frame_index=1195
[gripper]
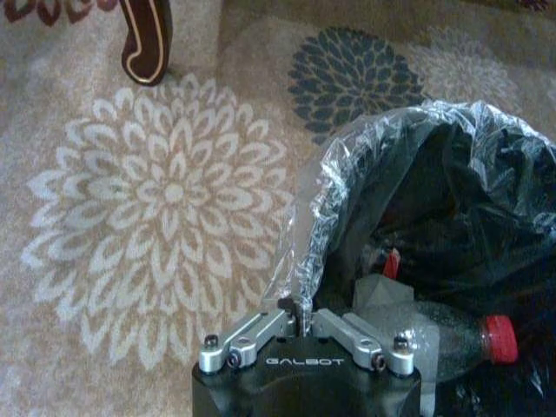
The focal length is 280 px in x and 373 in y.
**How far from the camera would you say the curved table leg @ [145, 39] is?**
Approximately 51.1 cm.

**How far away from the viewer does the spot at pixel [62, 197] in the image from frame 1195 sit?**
Roughly 46.8 cm from the viewpoint.

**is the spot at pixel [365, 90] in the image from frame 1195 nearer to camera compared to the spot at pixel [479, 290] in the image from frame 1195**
no

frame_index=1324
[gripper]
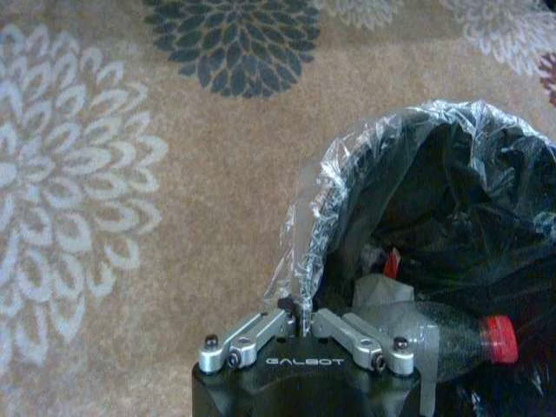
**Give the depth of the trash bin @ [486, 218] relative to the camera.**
I'd say 21.7 cm.

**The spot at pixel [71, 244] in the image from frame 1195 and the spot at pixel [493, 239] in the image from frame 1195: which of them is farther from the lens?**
I think the spot at pixel [71, 244] in the image from frame 1195.

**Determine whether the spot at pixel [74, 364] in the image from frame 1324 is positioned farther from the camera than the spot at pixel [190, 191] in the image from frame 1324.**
no

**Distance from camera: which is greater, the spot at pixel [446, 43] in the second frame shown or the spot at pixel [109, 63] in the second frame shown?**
The spot at pixel [446, 43] in the second frame shown is more distant.

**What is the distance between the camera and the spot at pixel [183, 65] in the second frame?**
Its depth is about 53.8 cm.

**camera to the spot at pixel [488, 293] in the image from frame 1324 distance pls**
I'd say 23.9 cm.

